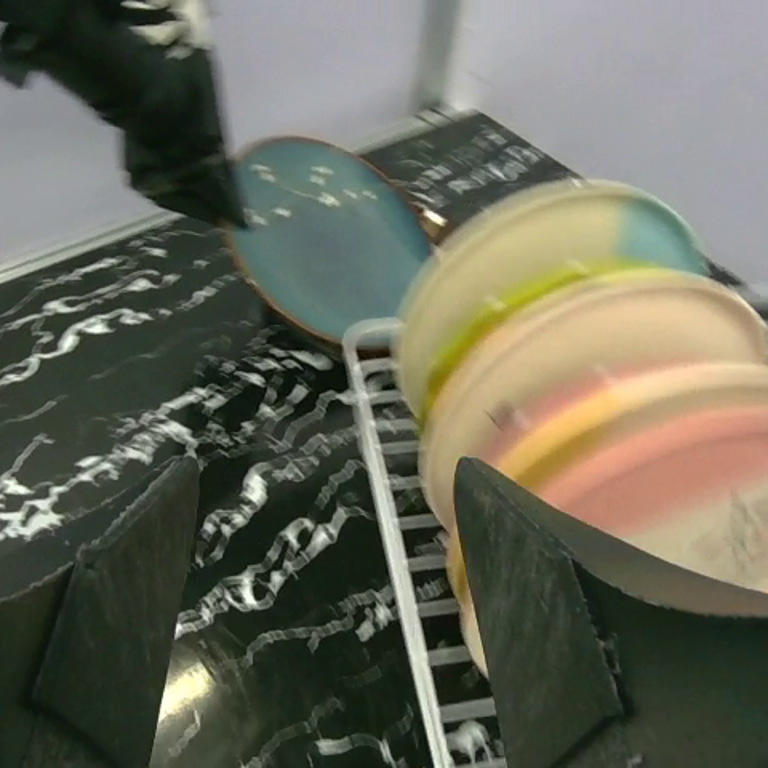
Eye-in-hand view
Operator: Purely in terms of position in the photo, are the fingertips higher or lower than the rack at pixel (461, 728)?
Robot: Higher.
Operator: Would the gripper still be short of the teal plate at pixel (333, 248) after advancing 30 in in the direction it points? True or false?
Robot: False.
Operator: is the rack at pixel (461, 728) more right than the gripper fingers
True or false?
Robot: True.
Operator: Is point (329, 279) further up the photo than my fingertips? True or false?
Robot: True.
